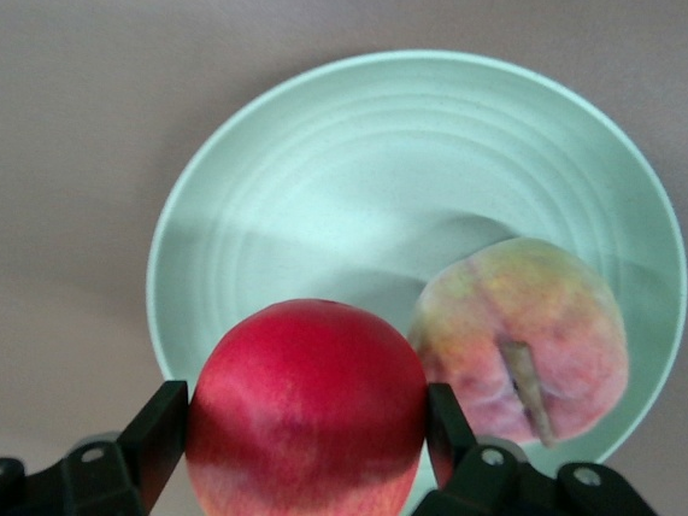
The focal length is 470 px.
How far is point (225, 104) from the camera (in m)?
0.202
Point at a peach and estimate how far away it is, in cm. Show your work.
Location: (516, 326)
Edge pixels: (481, 251), (566, 438)
Apparent size = √((566 - 481)² + (438 - 251)²) = 205 px
Actual size ≈ 7.6 cm
Distance = focal length × actual size / apparent size = 470 × 7.6 / 205 = 17.4 cm
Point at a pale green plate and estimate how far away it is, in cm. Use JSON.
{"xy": [380, 166], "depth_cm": 20.0}
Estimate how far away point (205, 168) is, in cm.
18.9
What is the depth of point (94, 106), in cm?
20.6
